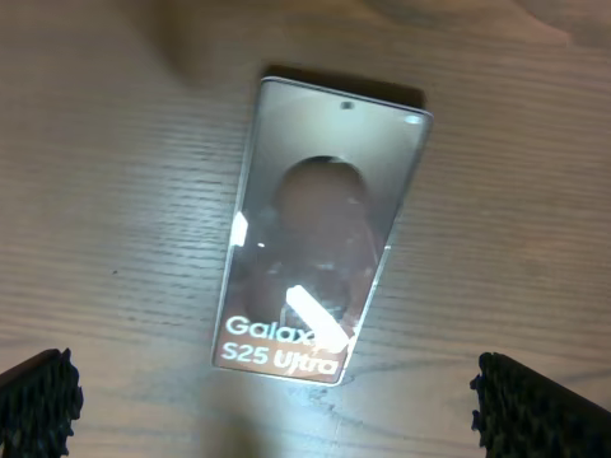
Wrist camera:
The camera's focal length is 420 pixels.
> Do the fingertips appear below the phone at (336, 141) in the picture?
yes
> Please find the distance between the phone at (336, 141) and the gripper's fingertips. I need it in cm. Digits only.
12.1
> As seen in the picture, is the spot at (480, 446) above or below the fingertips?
below
